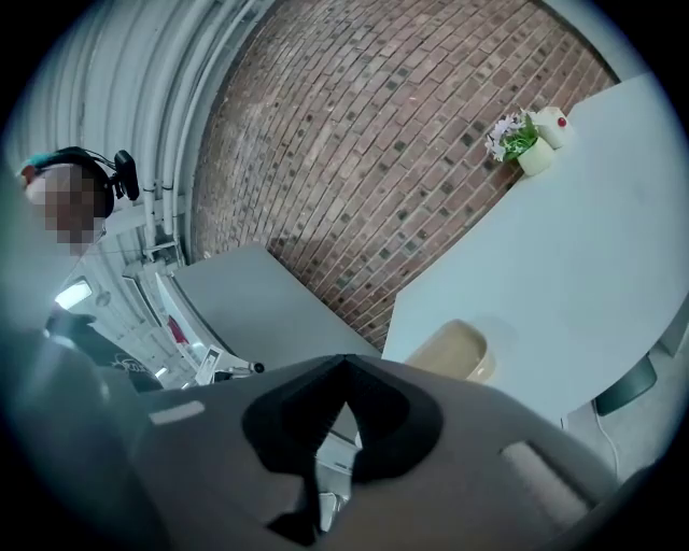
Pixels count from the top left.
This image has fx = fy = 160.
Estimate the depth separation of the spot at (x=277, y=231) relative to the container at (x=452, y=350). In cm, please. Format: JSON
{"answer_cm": 60.4}
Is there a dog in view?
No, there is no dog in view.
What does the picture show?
A fisheye view past a dark gripper shows a white table with a tan container and a potted flower, a brick wall, and a person wearing a dark head-mounted device at the left.
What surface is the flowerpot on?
It is on a white tabletop.
